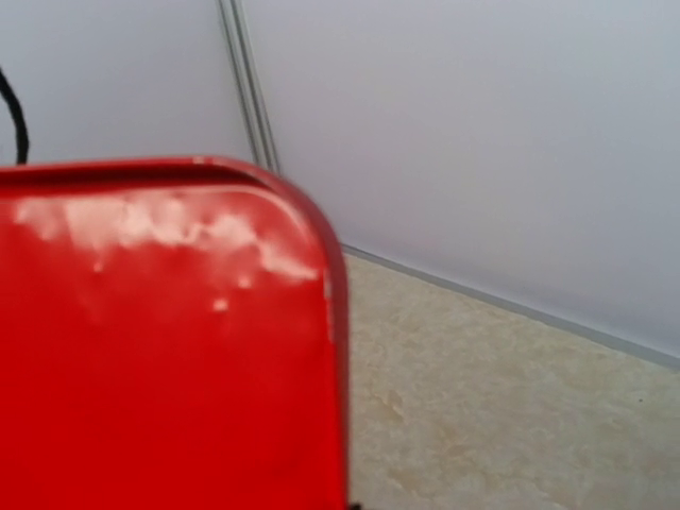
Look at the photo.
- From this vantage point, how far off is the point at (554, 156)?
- 57.0 cm
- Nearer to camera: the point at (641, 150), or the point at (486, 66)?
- The point at (641, 150)
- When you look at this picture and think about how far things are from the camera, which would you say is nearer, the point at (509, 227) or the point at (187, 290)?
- The point at (187, 290)
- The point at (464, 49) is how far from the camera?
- 59.0 cm
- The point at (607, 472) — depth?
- 43.8 cm
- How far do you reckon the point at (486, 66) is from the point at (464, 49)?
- 3.3 cm
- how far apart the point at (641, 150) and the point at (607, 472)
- 31.1 cm
